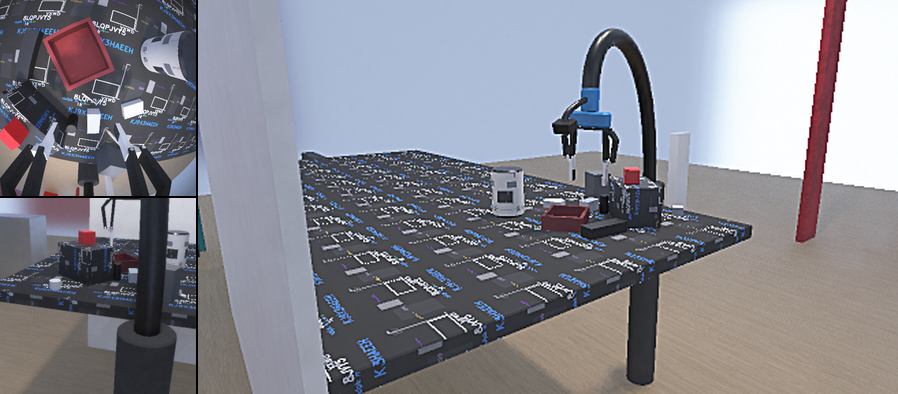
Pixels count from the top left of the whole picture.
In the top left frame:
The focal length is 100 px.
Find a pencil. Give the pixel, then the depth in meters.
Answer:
[112,136], 0.244 meters

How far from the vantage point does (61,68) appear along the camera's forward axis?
156 mm

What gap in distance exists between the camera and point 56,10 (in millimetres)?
138

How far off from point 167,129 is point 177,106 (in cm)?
8.5

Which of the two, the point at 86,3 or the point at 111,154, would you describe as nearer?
the point at 86,3

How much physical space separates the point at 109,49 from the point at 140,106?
0.132 metres

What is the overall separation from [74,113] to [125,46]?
0.177m

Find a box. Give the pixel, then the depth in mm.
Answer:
[29, 114], 128 mm

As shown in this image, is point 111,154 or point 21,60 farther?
point 111,154

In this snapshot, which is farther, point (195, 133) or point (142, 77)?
point (195, 133)

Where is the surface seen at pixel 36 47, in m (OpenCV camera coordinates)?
(-0.111, -0.095, 0.150)

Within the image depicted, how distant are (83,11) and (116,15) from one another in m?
0.065

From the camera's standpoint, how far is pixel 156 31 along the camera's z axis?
0.174 m

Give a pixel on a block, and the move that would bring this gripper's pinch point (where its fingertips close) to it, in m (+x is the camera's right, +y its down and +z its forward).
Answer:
[93, 120], offset (0.008, 0.002, 0.054)

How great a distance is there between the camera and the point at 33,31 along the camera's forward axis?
129mm

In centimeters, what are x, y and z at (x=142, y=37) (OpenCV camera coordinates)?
(9.8, -12.5, 17.7)

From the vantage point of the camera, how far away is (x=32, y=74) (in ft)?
0.573

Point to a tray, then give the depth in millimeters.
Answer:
(78, 53), 174 millimeters

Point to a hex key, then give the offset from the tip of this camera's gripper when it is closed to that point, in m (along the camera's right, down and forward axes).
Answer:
(91, 99), offset (0.003, -0.039, 0.061)

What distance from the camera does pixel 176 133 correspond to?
0.296 m

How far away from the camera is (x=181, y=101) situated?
247 millimetres

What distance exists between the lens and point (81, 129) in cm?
23.5

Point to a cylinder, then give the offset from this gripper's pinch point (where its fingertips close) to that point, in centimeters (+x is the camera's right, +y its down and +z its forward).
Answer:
[72, 123], offset (-3.1, 0.5, 3.5)
